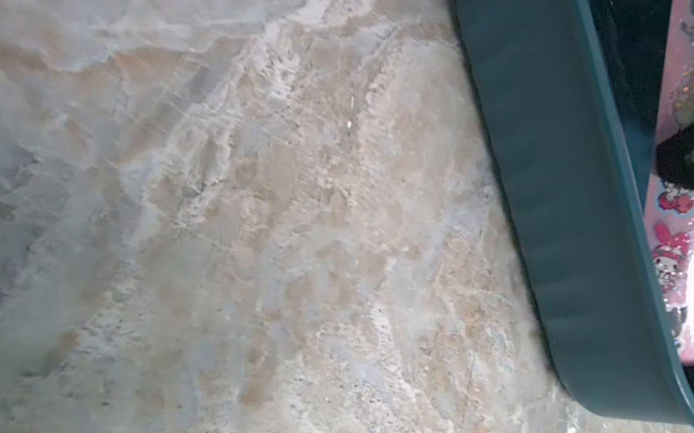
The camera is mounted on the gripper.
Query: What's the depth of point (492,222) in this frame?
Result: 23.8 cm
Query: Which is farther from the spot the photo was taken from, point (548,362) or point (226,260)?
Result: point (548,362)
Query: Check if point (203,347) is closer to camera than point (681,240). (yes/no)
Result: yes
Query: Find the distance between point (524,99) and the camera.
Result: 22.2 cm
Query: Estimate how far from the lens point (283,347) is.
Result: 16.9 cm
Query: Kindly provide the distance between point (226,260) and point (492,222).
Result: 12.4 cm
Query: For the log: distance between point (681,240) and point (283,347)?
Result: 19.8 cm
